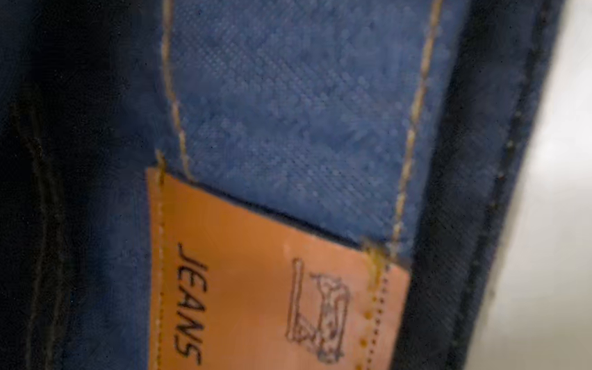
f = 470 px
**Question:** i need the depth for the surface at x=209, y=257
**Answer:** 0.095 m.

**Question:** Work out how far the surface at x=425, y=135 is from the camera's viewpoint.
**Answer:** 0.074 m.

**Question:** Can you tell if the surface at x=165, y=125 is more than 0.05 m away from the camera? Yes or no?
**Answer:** Yes.

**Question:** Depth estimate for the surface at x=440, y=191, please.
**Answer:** 0.080 m.

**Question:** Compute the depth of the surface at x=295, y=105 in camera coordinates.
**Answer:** 0.080 m.

